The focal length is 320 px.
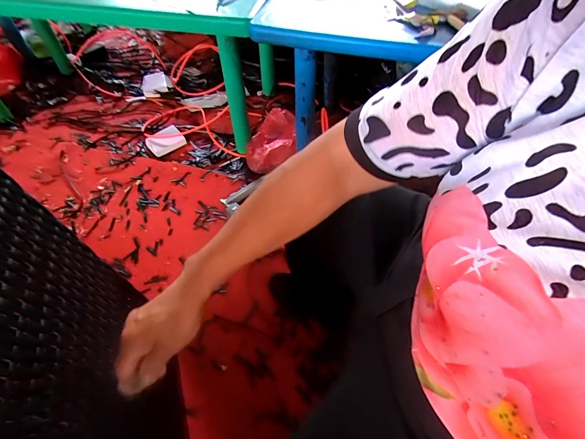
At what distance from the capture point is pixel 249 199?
0.329m

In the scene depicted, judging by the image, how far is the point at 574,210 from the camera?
16.7cm

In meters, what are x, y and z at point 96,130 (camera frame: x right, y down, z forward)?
(-0.812, -0.367, 1.309)

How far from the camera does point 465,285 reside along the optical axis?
208mm

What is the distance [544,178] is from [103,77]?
185.4 centimetres

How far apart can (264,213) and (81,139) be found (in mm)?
1308

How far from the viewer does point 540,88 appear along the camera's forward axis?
18.0 cm

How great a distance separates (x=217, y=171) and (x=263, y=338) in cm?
62.6

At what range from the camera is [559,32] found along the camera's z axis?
0.166 metres

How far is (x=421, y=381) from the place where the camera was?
0.882 feet

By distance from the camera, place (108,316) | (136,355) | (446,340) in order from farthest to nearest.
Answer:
1. (108,316)
2. (136,355)
3. (446,340)

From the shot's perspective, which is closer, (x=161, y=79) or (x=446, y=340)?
(x=446, y=340)

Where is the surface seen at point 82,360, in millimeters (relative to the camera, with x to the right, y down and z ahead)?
(-282, 189, 425)

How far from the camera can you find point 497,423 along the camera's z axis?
18.3cm

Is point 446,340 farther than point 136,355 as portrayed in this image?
No

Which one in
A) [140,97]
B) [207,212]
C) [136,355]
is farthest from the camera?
[140,97]

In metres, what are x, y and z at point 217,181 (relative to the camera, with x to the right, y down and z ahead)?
(-0.261, -0.134, 1.101)

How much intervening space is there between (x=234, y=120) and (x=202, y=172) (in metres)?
0.245

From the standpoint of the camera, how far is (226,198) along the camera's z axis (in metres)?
1.027

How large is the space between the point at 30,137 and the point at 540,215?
1.666 m

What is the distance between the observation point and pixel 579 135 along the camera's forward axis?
0.159 meters

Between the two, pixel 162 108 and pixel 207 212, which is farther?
pixel 162 108

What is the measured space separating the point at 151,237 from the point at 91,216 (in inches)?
9.13
